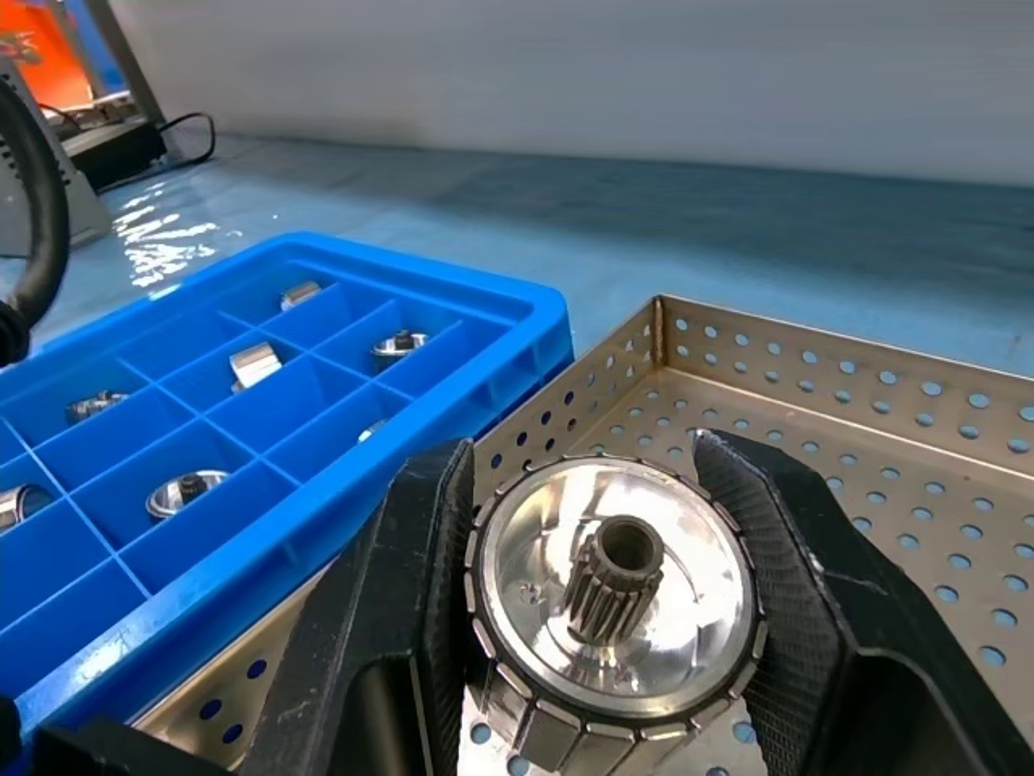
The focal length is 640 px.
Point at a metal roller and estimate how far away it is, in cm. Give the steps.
Location: (614, 587)
Edges: (473, 625), (758, 606)
Size in pixels = √((758 − 473)² + (625 − 606)²) = 286 px
Real size ≈ 3.4 cm
Distance from the camera = focal length × real size ÷ size in pixels = 640 × 3.4 ÷ 286 = 7.6 cm
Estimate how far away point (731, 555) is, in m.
0.08
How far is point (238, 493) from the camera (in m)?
0.24
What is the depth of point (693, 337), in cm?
29.1
